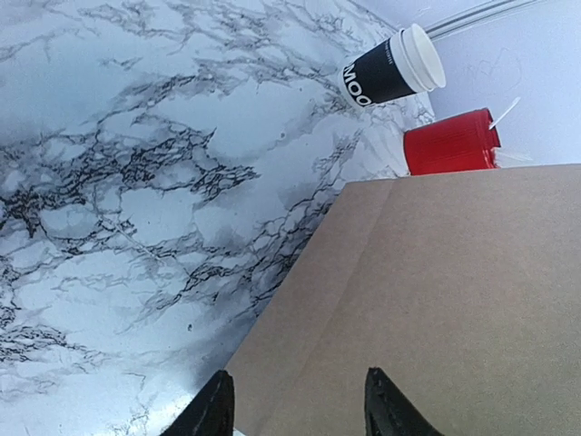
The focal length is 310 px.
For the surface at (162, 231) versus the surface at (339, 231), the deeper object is the surface at (339, 231).
